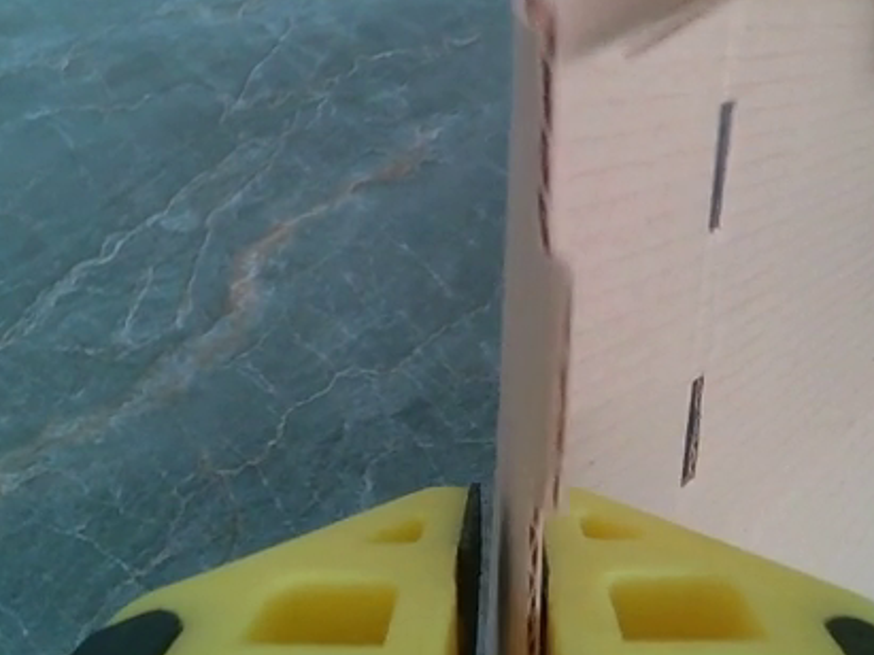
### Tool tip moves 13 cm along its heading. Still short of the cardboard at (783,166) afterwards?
no

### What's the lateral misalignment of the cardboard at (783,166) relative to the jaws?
right: 4.7 cm

